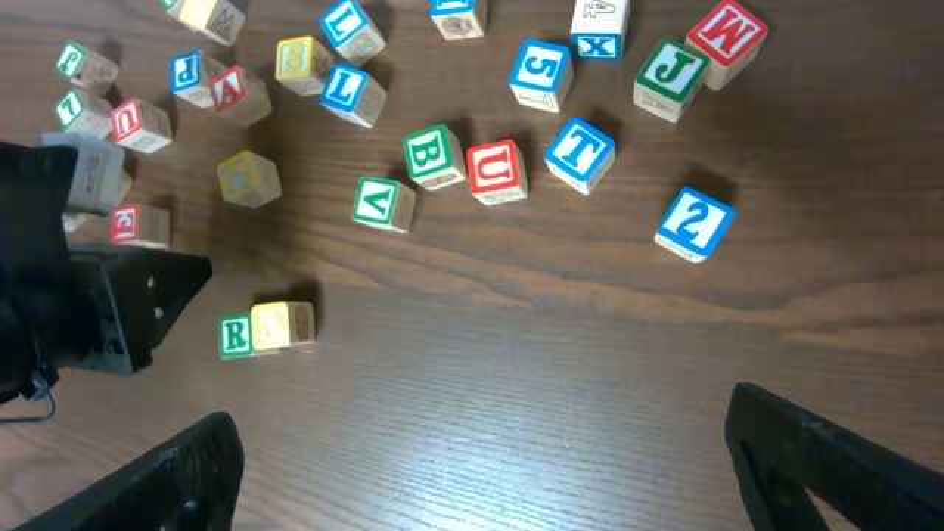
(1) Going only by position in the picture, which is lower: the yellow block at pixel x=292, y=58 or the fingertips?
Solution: the fingertips
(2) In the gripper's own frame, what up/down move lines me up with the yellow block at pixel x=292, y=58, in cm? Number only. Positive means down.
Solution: -6.3
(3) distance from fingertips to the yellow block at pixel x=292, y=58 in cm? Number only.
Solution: 33.4
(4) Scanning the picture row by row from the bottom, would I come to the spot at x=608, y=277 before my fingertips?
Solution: no
